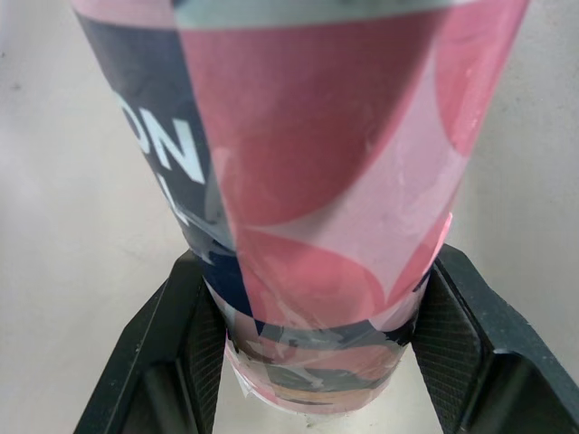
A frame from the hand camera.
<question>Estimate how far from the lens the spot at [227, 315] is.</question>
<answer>approximately 68 millimeters</answer>
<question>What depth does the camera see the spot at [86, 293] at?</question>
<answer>approximately 126 millimeters</answer>
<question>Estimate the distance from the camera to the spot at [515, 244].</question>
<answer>approximately 123 millimeters</answer>
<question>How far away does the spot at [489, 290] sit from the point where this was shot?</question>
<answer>approximately 66 millimeters</answer>
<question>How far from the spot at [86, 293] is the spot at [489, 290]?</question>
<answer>approximately 126 millimeters</answer>
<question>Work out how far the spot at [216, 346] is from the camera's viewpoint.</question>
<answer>approximately 73 millimeters</answer>
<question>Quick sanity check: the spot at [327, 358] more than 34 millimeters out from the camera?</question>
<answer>yep</answer>
